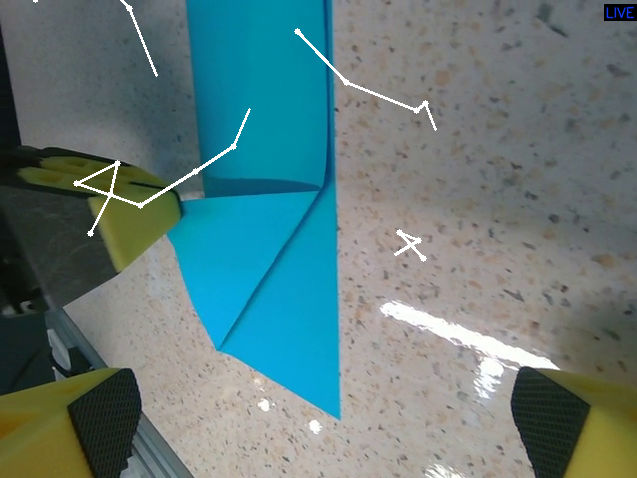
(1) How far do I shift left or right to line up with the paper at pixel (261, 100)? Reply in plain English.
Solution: The arm's lateral step to align the jaws with the paper at pixel (261, 100) is 2.7 cm left.
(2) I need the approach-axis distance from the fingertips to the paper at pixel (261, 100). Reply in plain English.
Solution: Moving straight along its axis, the tool tip reaches the level of the paper at pixel (261, 100) after 10.7 cm.
